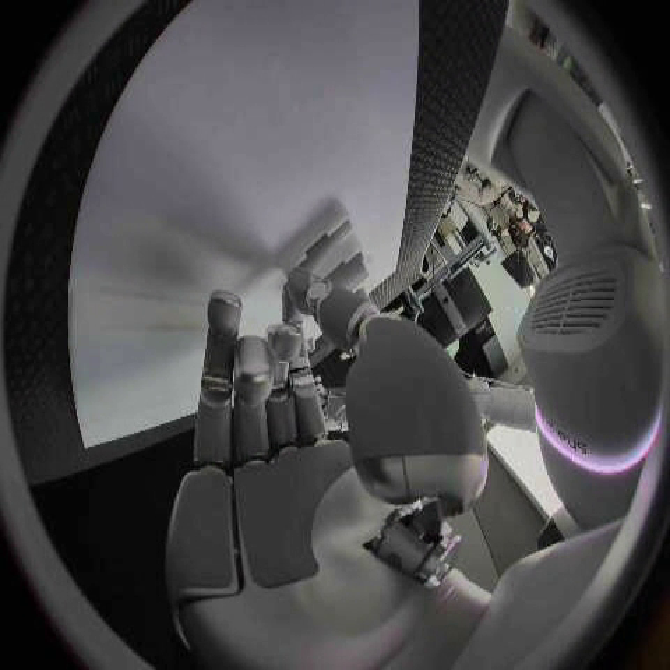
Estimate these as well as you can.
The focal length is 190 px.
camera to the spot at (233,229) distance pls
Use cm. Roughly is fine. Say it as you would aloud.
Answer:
eight centimetres
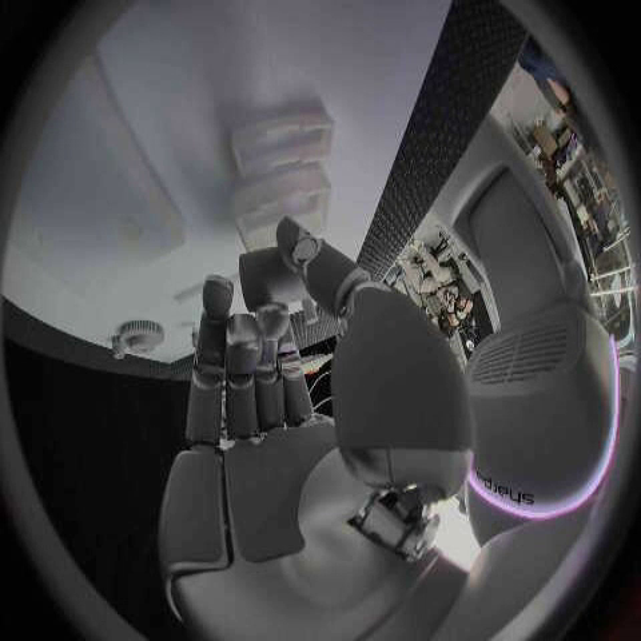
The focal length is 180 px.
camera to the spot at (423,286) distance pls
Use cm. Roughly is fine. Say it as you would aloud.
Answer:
two hundred eighteen centimetres
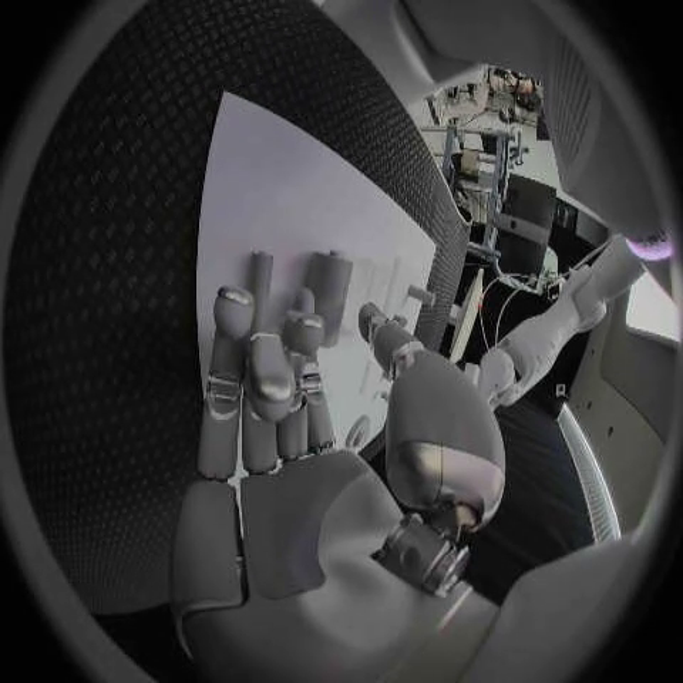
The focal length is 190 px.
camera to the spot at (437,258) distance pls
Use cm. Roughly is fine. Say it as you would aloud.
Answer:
thirty-seven centimetres
